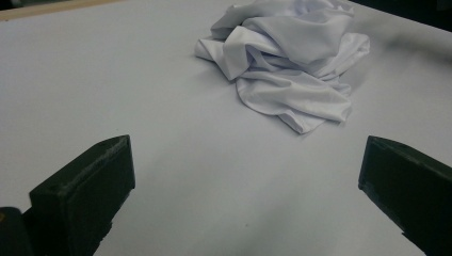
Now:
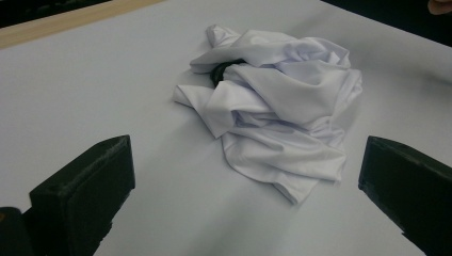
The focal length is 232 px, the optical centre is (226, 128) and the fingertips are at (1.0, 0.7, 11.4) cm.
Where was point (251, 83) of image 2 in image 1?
[264, 27]
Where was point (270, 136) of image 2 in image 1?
[279, 75]
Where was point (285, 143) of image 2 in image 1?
[293, 81]
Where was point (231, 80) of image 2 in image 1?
[247, 28]
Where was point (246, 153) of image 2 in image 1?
[257, 89]
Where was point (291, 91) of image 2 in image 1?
[299, 29]
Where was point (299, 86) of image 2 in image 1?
[306, 25]
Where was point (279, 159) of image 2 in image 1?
[287, 94]
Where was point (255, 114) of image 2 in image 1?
[267, 56]
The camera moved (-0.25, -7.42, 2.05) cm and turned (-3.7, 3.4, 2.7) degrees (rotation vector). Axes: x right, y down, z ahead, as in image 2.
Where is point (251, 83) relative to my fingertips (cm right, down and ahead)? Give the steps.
Same point in image 1: (264, 27)
Lens distortion: small
Without the rotation = (264, 27) rotated by (3.7, -3.4, -2.7) degrees = (246, 8)
Parallax in y = 8 - 83 = -75 px
Pixels from centre = 8 - 128 = -120 px
Depth = (focal length × move down - pixels from centre × move ahead) / parallax = (232 × (-7.42) - (-120) × 2.05) / (-75) = (-1721.44 - (-246)) / (-75) = -1475.44 / (-75) = 19.7 cm
Right of the camera = (x - centre x) × depth / focal length = (251 - 226) × 19.7 / 232 = 2.1 cm
Down from the camera = (y - centre y) × depth / focal length = (83 - 128) × 19.7 / 232 = -3.8 cm
Offset = (right, down, depth) - fingertips = (2.1, -3.8, 19.7) - (1.0, 0.7, 11.4) = (1.1, -4.5, 8.3) cm
Between the fingers? no
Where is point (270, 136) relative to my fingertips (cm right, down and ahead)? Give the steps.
Same point in image 1: (279, 75)
Lens distortion: small
Without the rotation = (279, 75) rotated by (3.7, -3.4, -2.7) degrees = (263, 58)
Parallax in y = 58 - 136 = -78 px
Pixels from centre = 58 - 128 = -70 px
Depth = (focal length × move down - pixels from centre × move ahead) / parallax = (232 × (-7.42) - (-70) × 2.05) / (-78) = (-1721.44 - (-143.5)) / (-78) = -1577.94 / (-78) = 20.2 cm
Right of the camera = (x - centre x) × depth / focal length = (270 - 226) × 20.2 / 232 = 3.8 cm
Down from the camera = (y - centre y) × depth / focal length = (136 - 128) × 20.2 / 232 = 0.7 cm
Offset = (right, down, depth) - fingertips = (3.8, 0.7, 20.2) - (1.0, 0.7, 11.4) = (2.8, 0.0, 8.8) cm
Between the fingers? no
